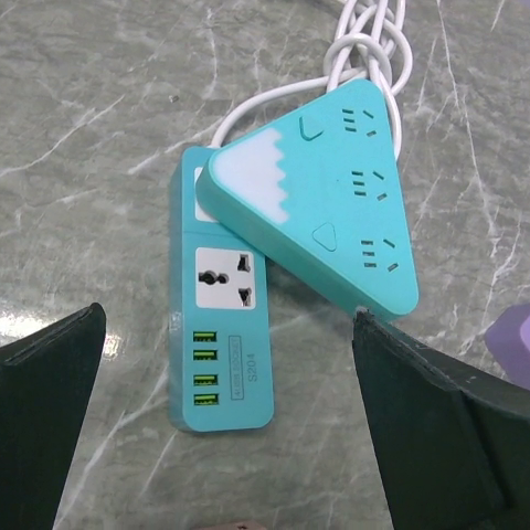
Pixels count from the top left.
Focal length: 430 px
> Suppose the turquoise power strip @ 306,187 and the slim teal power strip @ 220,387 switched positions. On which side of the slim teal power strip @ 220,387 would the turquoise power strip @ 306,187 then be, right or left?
left
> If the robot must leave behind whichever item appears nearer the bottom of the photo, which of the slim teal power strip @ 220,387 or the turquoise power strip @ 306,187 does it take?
the turquoise power strip
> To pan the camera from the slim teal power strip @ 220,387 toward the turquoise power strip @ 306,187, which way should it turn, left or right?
right
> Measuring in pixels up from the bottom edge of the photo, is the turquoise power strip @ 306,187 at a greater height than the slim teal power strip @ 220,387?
yes
